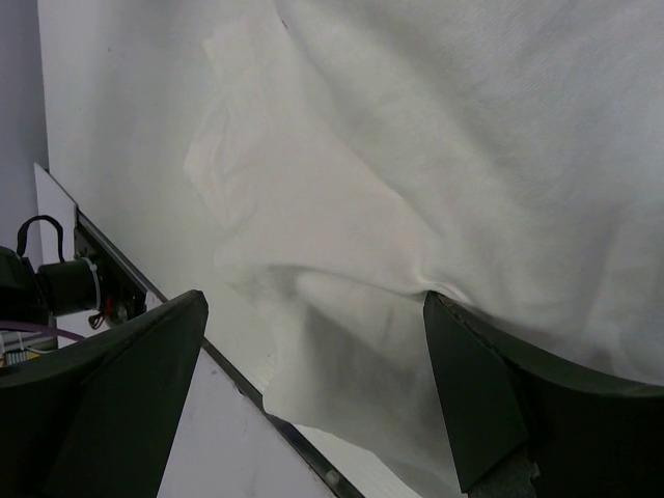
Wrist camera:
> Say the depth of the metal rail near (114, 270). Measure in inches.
About 18.0 inches
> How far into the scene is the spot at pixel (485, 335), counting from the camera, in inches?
About 3.9 inches
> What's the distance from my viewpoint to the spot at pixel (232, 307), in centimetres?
About 30.8 centimetres
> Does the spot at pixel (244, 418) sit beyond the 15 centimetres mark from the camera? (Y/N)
Y
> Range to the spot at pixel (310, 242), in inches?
About 6.6 inches
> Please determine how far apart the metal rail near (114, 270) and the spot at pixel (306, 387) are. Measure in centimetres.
About 36.2 centimetres
